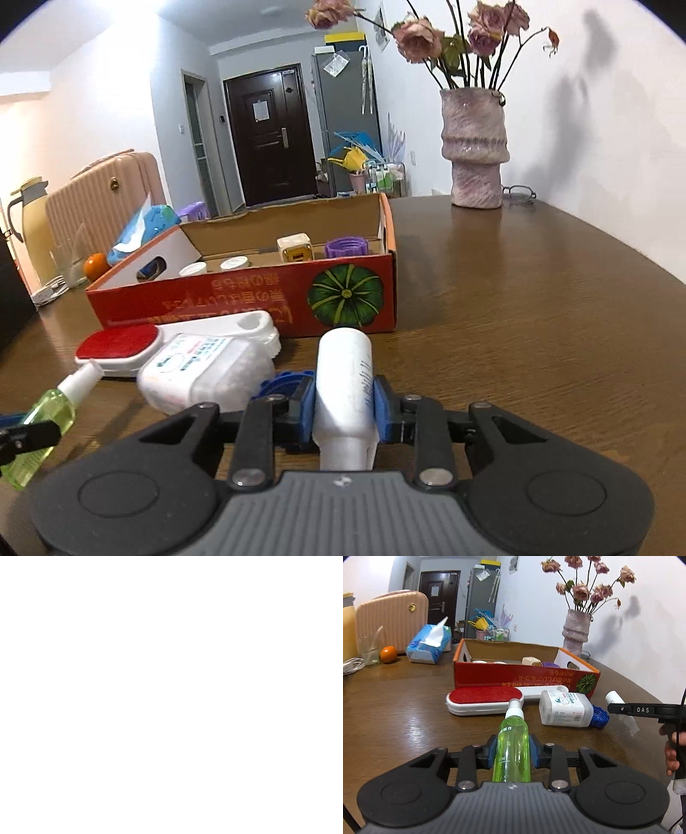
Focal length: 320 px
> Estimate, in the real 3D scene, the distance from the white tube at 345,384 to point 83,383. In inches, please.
Just about 8.1 in.
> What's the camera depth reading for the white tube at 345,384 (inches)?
Maybe 5.0 in.
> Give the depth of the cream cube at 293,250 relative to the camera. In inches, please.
The camera is 15.3 in from the cream cube at 293,250.
